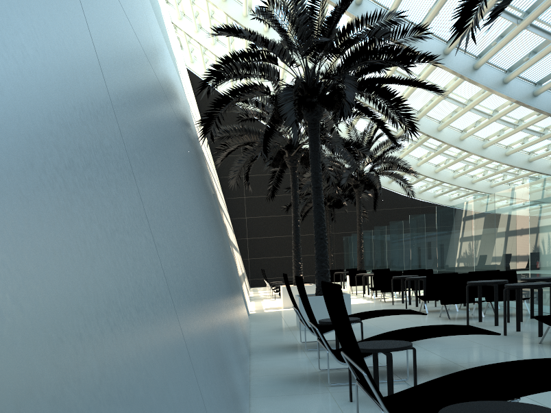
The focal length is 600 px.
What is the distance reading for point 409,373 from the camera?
6434 millimetres

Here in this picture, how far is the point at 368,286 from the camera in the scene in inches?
850

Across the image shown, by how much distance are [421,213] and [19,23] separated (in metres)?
36.9

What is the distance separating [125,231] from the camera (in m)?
2.03

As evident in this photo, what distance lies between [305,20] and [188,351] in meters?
9.86

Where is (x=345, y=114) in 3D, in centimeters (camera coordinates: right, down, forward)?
(115, -147, 1049)

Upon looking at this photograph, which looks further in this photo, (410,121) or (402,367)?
(410,121)

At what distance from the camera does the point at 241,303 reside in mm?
11745

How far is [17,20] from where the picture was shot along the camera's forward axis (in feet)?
5.05

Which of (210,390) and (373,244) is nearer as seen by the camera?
(210,390)

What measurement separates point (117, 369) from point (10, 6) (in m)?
0.88

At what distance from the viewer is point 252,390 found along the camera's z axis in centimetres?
601

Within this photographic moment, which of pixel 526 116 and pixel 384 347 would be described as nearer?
pixel 384 347

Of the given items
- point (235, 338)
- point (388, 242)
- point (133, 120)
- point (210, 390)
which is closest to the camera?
point (210, 390)

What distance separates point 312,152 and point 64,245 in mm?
11066

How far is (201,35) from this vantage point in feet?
101

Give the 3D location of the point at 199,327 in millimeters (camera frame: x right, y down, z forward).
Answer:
(-425, 659, 3264)

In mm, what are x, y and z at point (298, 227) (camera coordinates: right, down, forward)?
(676, 626, 17882)

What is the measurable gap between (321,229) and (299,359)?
4.55 meters

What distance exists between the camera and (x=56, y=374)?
973 millimetres

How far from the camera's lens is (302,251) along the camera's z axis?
3667cm

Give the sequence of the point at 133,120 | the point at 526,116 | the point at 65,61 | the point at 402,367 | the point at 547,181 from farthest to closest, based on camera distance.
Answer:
1. the point at 526,116
2. the point at 547,181
3. the point at 402,367
4. the point at 133,120
5. the point at 65,61

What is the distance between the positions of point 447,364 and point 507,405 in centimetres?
418
